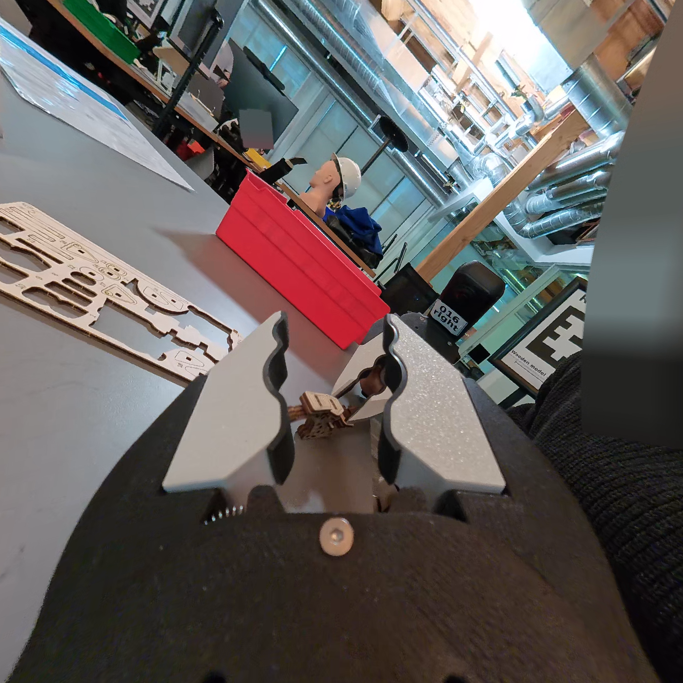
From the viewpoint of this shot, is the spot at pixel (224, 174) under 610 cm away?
Yes.

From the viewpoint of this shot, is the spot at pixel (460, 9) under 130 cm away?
No.

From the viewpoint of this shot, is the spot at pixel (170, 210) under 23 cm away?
No.

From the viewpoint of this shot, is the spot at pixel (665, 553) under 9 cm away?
No.

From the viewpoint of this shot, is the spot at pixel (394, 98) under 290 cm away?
No.

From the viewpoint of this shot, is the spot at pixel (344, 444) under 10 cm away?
No.

